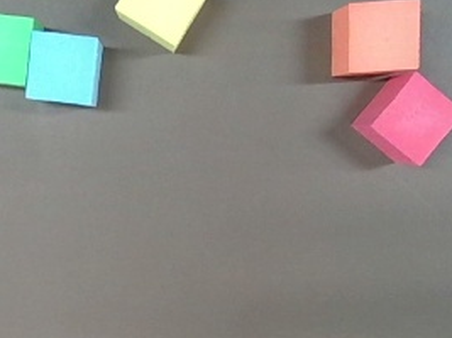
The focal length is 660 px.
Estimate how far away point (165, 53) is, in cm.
63.6
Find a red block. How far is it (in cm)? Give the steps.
Pixel: (408, 117)
Edges: (377, 93), (438, 144)
Size in the image = √((438 − 377)² + (144 − 93)²) = 80 px
True size ≈ 7.3 cm
Distance from the camera = focal length × true size / size in the image = 660 × 7.3 / 80 = 60.2 cm
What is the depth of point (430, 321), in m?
0.68
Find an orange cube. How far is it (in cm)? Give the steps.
Pixel: (374, 32)
Edges: (332, 37), (418, 37)
Size in the image = 418 − 332 = 86 px
True size ≈ 7.4 cm
Distance from the camera = focal length × true size / size in the image = 660 × 7.4 / 86 = 56.8 cm
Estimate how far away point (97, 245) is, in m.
0.67
